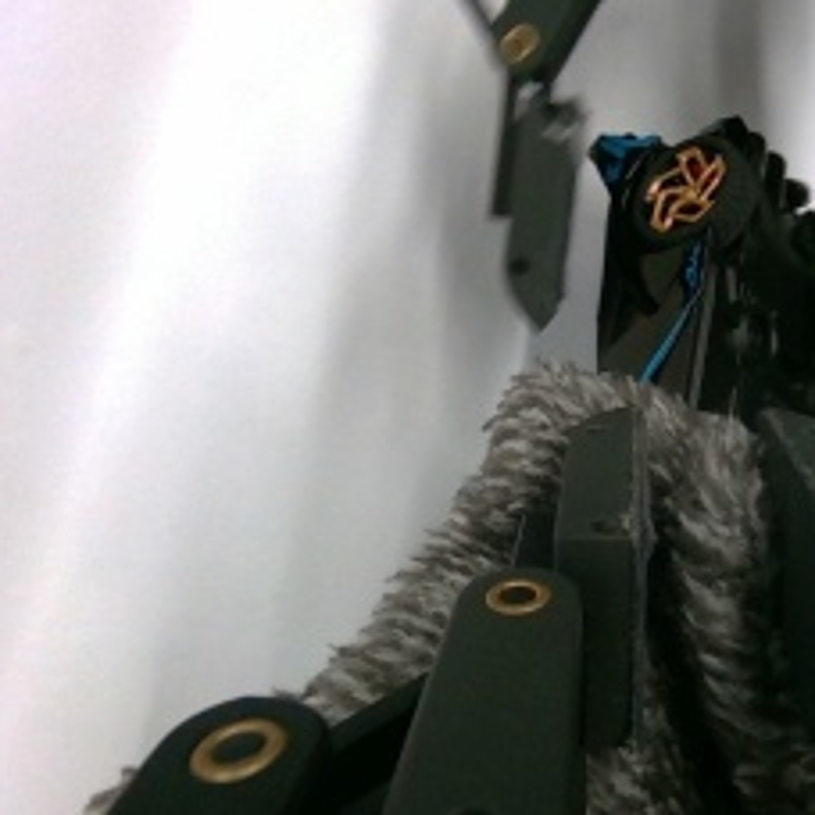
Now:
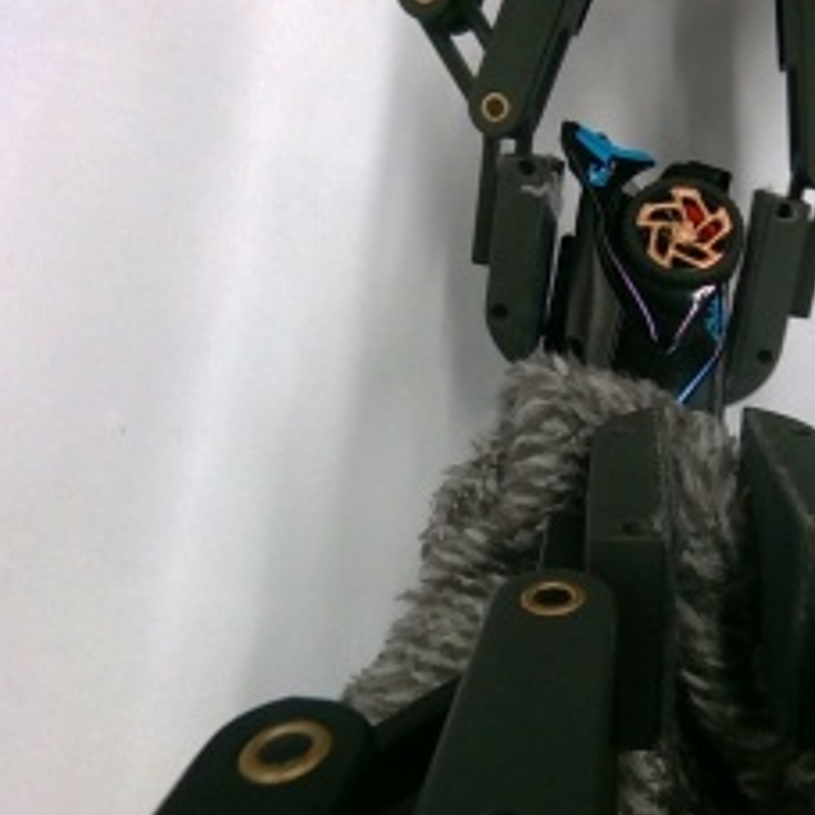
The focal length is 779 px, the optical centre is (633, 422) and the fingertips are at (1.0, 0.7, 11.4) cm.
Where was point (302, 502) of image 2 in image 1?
[243, 455]
